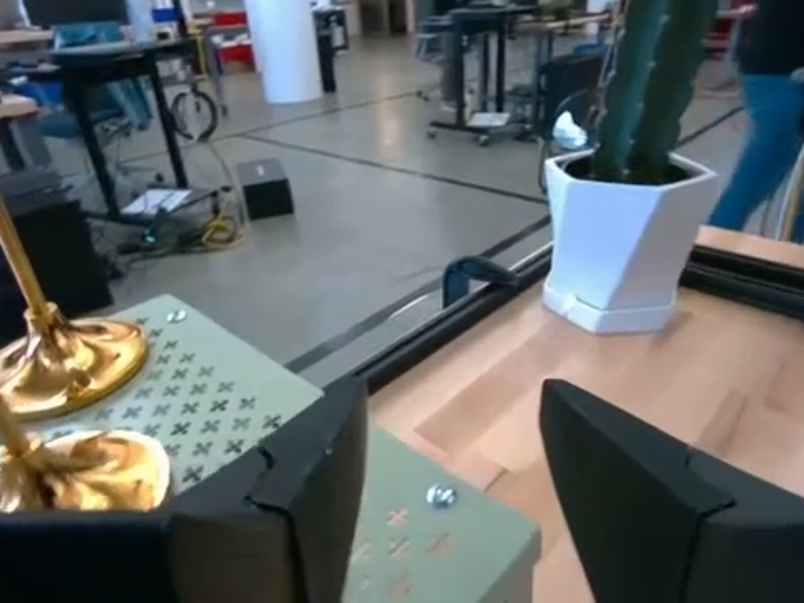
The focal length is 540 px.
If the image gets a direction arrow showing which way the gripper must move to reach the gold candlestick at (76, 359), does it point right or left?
Left.

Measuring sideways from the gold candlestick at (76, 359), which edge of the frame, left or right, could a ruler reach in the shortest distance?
Left.

